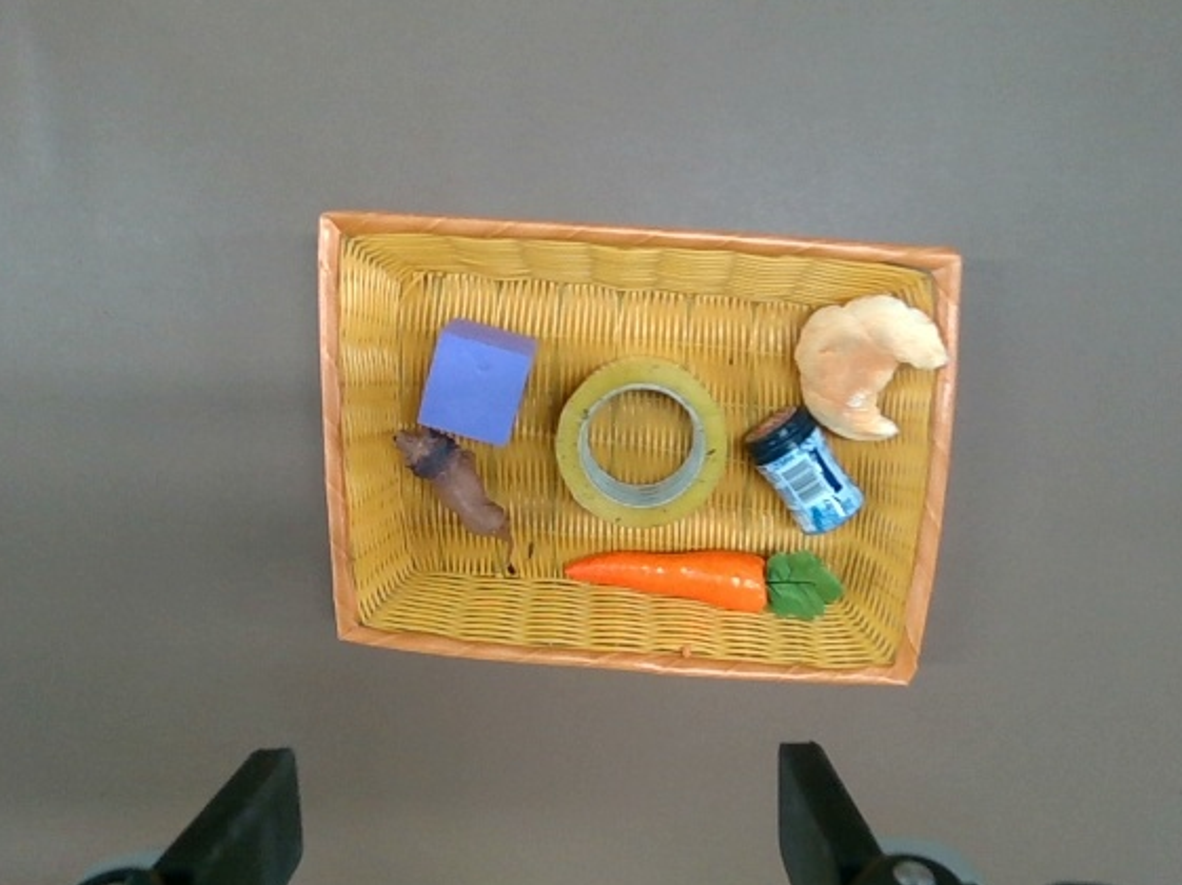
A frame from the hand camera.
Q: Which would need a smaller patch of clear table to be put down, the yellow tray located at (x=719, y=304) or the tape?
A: The tape
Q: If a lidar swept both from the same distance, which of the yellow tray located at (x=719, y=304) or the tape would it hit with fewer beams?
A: The tape
